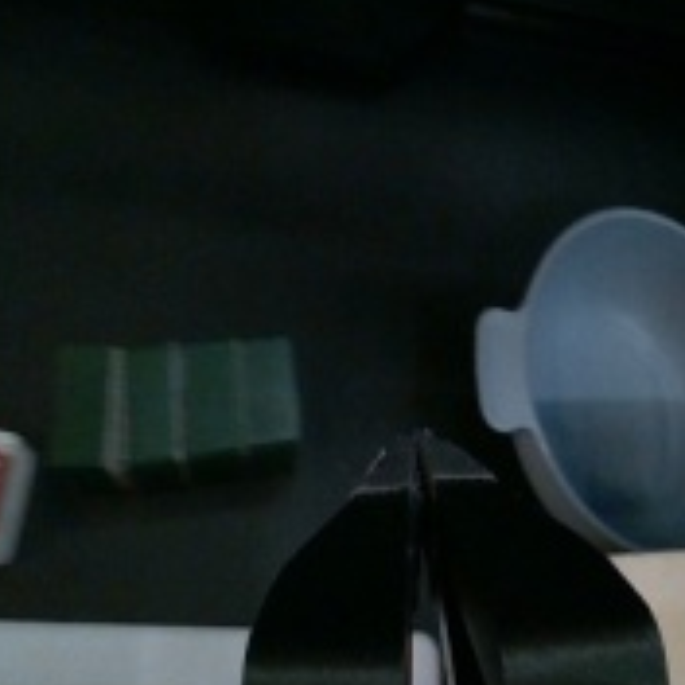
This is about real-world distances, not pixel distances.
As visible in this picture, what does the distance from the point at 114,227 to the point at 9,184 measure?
58 mm

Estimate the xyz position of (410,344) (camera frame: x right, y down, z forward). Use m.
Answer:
(0.038, 0.001, 0.334)

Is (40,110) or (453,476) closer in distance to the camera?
(453,476)

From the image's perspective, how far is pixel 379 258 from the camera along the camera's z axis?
1.151 ft

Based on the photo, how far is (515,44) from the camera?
0.424 m

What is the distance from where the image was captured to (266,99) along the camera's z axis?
381mm

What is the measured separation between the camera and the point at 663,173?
1.318 ft

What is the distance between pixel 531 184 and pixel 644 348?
10.3 cm

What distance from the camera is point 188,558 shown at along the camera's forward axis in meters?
0.284

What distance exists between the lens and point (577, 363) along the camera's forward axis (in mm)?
336

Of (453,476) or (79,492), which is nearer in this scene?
(453,476)

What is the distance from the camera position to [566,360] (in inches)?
13.20

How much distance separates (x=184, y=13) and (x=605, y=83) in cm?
28.5

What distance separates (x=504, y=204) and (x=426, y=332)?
88 millimetres

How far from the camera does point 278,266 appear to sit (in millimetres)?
342

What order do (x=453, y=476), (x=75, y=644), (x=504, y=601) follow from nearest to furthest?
(x=504, y=601) → (x=453, y=476) → (x=75, y=644)

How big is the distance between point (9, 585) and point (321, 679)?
25.4cm

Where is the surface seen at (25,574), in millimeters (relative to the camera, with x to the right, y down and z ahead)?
(-141, 78, 275)

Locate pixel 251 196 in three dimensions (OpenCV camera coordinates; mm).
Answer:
(-51, -62, 356)

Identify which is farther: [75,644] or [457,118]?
[457,118]

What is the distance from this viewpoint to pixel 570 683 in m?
0.067

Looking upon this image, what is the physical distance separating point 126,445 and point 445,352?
167mm

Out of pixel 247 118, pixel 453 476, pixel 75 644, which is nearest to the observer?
pixel 453 476
